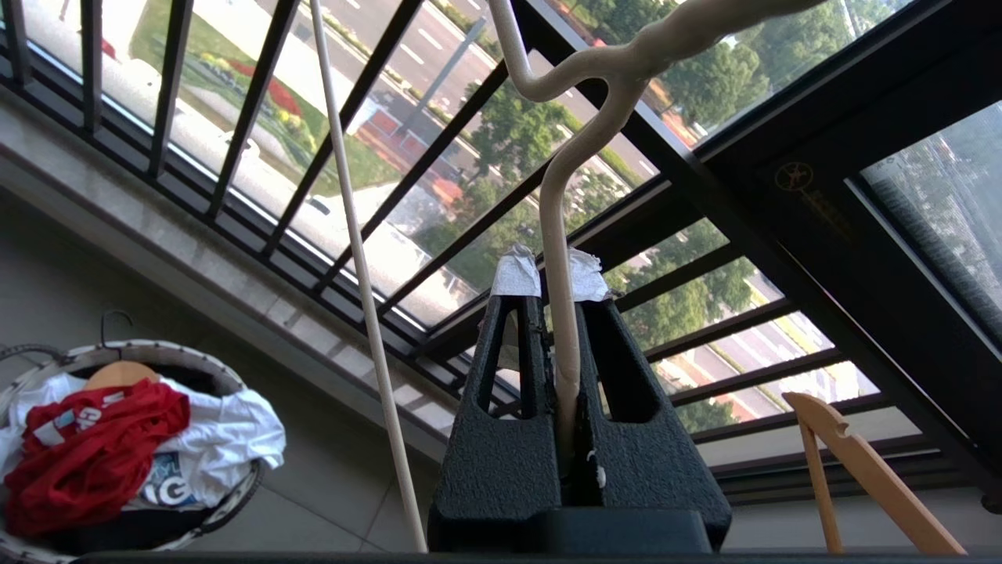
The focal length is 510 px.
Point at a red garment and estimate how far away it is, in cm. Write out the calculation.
Pixel: (95, 433)
Edges: (82, 391), (108, 519)
Apparent size = √((108 - 82)² + (519 - 391)²) = 131 px
Real size ≈ 17.3 cm
Distance = focal length × real size / apparent size = 510 × 17.3 / 131 = 67.4 cm
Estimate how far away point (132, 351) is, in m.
0.771
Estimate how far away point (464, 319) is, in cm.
89.9
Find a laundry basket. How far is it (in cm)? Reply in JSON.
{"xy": [207, 374], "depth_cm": 82.0}
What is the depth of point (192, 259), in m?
0.918
